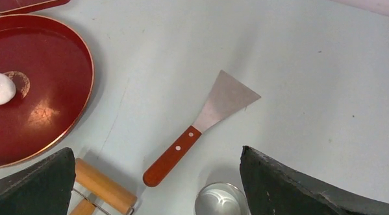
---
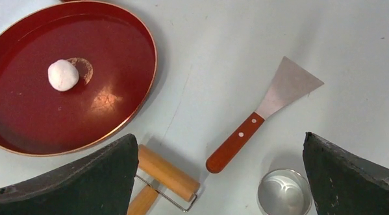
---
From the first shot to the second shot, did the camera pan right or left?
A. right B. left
B. left
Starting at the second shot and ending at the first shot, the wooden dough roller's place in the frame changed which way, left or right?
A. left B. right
A. left
